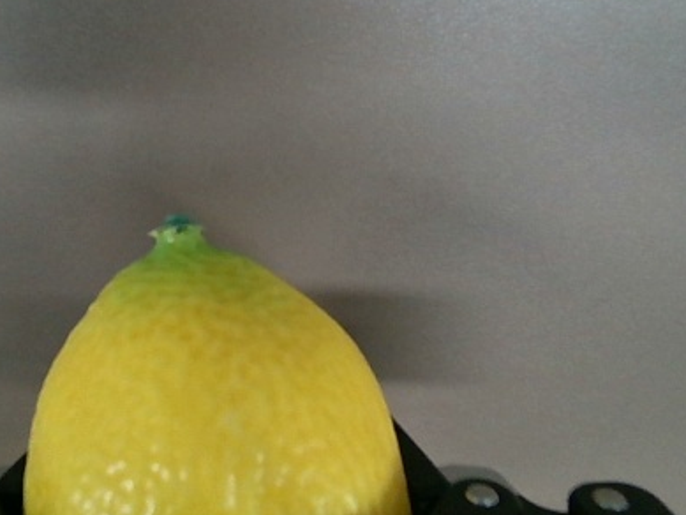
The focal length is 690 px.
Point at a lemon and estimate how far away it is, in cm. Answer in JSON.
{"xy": [212, 450], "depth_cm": 10.2}
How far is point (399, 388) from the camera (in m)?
0.19
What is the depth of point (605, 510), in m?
0.10
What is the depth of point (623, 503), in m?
0.10
